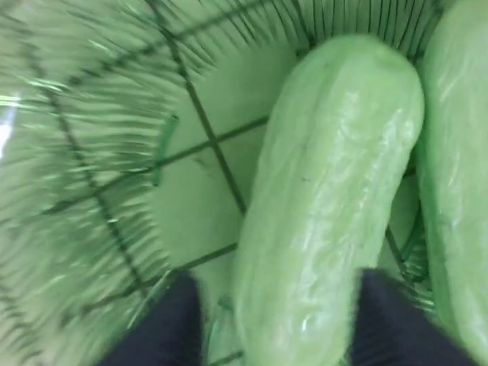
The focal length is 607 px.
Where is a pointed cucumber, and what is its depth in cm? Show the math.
Position in the image: (326, 204)
Edges: (251, 192), (384, 236)
Size in the image = √((384 - 251)² + (236 - 192)²) = 140 px
Physical size ≈ 4.4 cm
Depth = focal length × physical size / size in the image = 607 × 4.4 / 140 = 19.1 cm
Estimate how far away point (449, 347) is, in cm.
8.6
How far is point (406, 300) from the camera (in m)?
0.101
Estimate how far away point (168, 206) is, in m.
0.222
